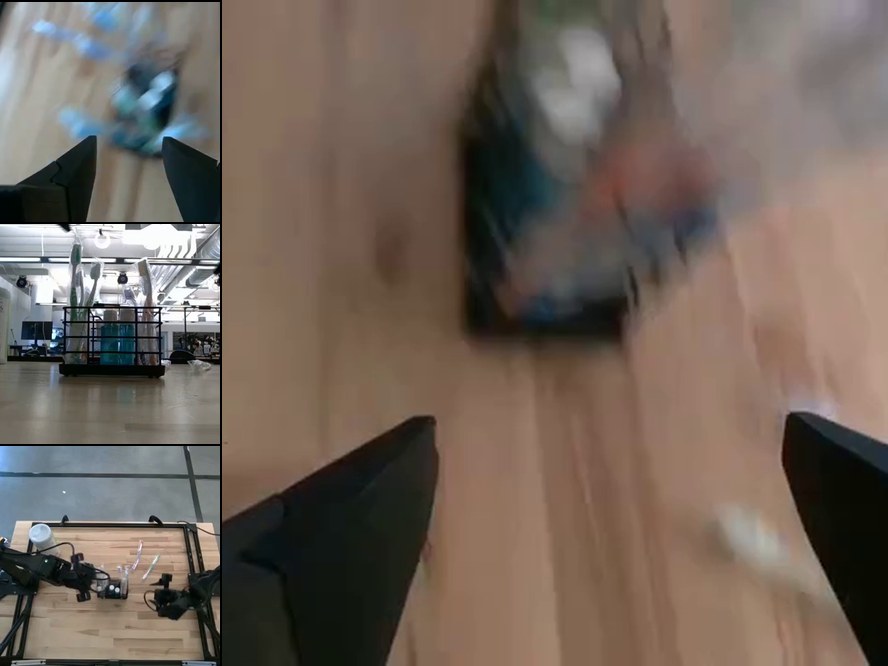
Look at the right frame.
The move that takes the tool tip to the caddy at (553, 204), in its own frame, is 1 cm to the left, 2 cm up and 12 cm forward.
